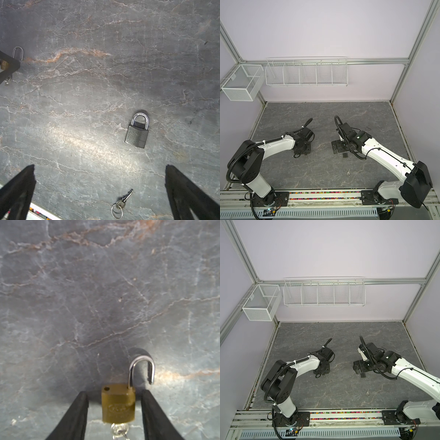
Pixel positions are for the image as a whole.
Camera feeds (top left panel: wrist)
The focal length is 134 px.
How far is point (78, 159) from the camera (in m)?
0.244
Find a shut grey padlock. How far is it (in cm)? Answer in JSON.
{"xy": [136, 135], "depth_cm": 21.0}
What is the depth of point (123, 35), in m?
0.224
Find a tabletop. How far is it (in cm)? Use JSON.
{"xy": [195, 65], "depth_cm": 20.3}
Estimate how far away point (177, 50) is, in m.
0.208
